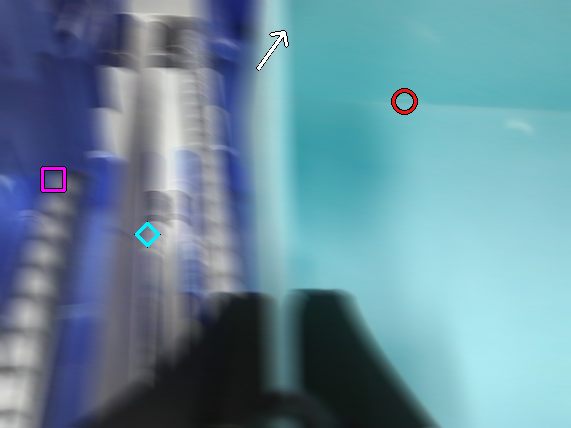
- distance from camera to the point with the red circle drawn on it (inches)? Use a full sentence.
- Along the camera's viewing axis, the point with the red circle drawn on it is 9.1 in out.
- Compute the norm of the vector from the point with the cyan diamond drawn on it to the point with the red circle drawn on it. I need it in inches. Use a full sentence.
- Measured point to point, the point with the cyan diamond drawn on it and the point with the red circle drawn on it are 12.4 in apart.
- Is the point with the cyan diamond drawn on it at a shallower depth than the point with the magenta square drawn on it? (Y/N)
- Y.
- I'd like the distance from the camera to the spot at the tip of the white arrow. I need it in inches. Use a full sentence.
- Relative to the camera, the spot at the tip of the white arrow sits at a depth of 9.0 in.
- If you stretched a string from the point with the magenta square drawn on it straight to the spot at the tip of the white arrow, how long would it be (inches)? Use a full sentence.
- The distance of the point with the magenta square drawn on it from the spot at the tip of the white arrow is about 15.9 in.
